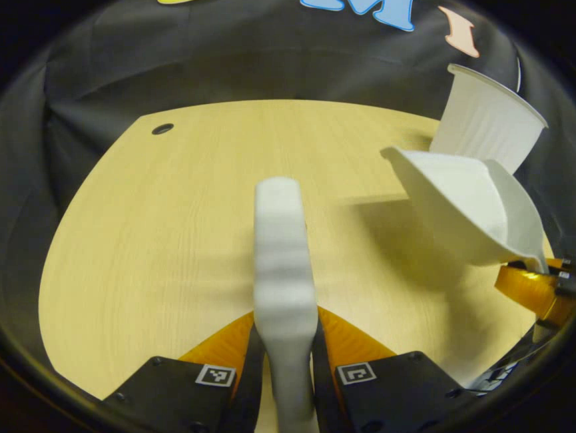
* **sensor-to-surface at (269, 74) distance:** 44 centimeters
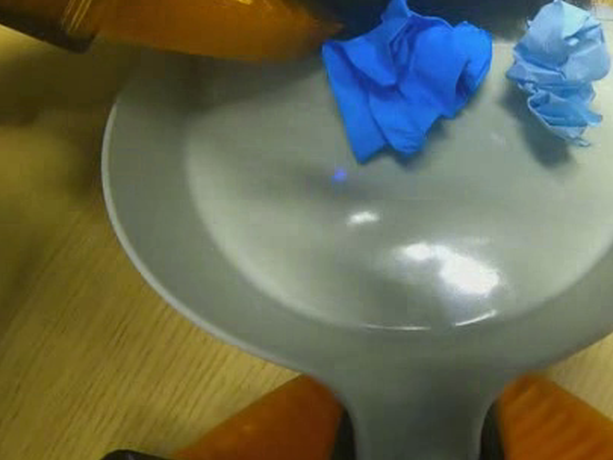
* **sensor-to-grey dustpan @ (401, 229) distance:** 16 centimeters
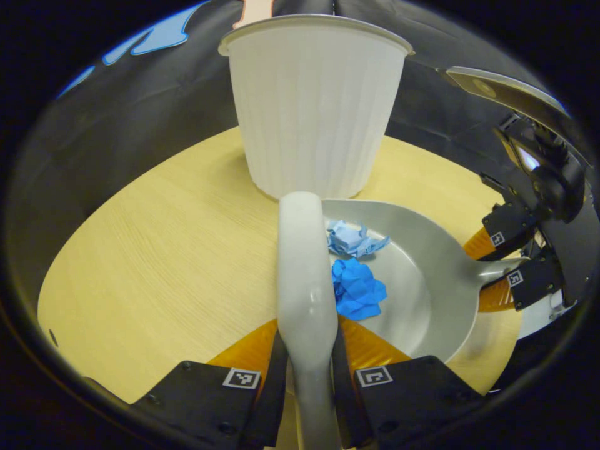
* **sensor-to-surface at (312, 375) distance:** 8 centimeters
